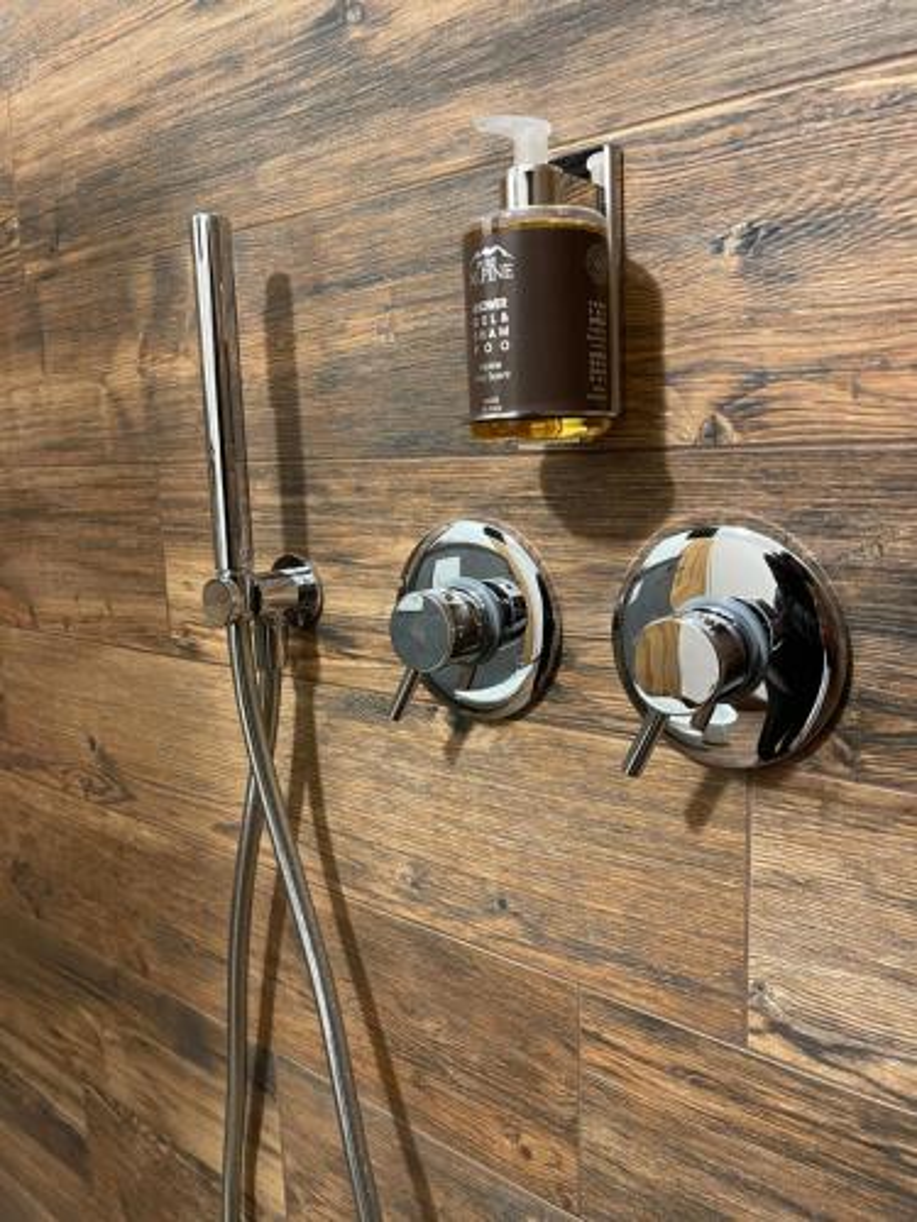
- the soap dispenser bottle real-world length (cm): 16.6
- the wall-mounted bottle bracket near (610, 206) real-world length (cm): 14.4
- the chrome thermostatic control near (729, 648) real width (cm): 12.9
- Euclidean distance the white pump nozzle near (519, 135) to the wall-mounted bottle bracket near (610, 206) (cm): 6.1
